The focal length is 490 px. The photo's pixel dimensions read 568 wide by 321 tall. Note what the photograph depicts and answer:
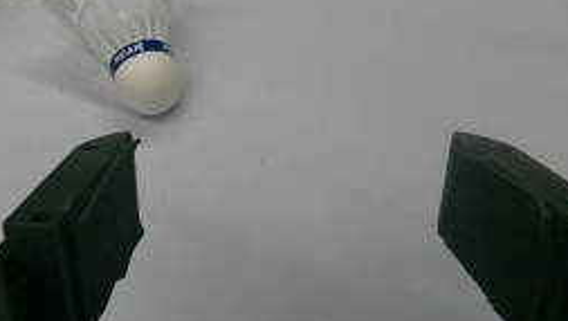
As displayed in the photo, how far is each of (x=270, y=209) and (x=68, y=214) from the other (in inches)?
3.68

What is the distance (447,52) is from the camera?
0.673ft

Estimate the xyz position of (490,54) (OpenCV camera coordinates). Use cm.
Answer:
(8.3, -4.3, 20.3)

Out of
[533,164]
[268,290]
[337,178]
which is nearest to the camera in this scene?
[533,164]

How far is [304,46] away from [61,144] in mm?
109

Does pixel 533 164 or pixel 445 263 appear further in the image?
pixel 445 263

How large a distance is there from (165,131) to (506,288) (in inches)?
5.24

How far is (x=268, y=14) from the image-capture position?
0.232 meters

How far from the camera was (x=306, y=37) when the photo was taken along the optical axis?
0.716 feet

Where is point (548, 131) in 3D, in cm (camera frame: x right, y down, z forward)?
(9.1, -1.0, 17.3)

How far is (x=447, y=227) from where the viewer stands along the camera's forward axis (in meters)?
0.101

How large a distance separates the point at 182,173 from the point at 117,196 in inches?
3.34

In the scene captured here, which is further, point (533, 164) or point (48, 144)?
point (48, 144)

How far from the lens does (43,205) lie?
2.70 inches

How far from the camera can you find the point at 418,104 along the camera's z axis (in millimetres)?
186

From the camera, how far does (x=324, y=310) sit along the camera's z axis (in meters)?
0.134

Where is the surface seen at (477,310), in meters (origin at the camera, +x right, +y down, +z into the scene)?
(0.050, 0.039, 0.132)

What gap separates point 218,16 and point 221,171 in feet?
0.326

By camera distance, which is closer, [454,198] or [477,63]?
[454,198]

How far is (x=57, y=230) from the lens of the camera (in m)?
0.064

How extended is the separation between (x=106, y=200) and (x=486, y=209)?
0.065 metres

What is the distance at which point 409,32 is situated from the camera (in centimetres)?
21.6

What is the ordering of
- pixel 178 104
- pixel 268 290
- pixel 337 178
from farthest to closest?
pixel 178 104 → pixel 337 178 → pixel 268 290
